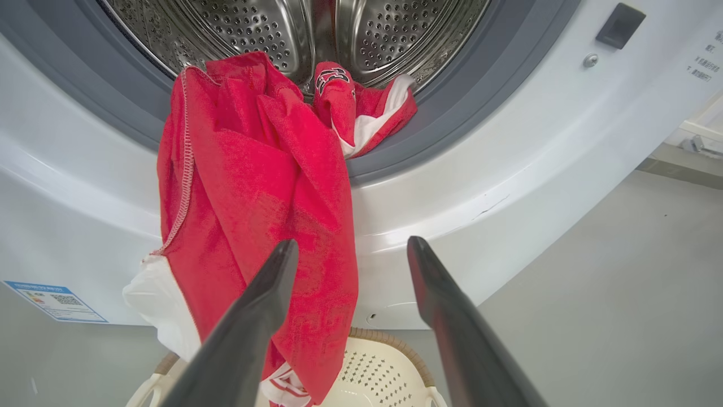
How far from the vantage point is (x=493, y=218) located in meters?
0.259

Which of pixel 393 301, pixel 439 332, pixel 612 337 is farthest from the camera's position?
pixel 612 337

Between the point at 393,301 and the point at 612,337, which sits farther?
the point at 612,337

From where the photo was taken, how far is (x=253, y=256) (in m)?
0.196

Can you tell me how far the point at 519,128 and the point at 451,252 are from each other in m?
0.138

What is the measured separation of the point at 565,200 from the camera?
0.820ft

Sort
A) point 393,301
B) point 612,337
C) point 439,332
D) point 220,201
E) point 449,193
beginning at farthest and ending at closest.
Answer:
point 612,337, point 393,301, point 449,193, point 220,201, point 439,332

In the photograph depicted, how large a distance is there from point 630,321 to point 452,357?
0.798 m

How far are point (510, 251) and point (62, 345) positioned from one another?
622 mm

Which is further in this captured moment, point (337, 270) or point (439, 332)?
point (337, 270)

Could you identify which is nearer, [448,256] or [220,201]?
[220,201]

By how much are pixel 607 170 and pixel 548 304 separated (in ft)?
1.502

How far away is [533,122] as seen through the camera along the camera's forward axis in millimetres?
205

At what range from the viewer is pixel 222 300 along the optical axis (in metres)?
0.223

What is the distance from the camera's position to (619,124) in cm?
19.4

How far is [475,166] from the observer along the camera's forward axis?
232mm

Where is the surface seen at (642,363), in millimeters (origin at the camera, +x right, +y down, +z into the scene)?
(562, 291, 518)

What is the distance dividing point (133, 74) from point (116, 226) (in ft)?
0.412

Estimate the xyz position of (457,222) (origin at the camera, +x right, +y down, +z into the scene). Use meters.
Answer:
(0.090, 0.004, 0.259)

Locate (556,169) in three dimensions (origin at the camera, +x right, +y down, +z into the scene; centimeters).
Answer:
(15.9, -4.0, 22.1)

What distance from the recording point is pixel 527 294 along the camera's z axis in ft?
1.925

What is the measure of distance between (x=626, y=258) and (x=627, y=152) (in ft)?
2.428

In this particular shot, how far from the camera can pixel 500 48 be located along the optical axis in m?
0.168
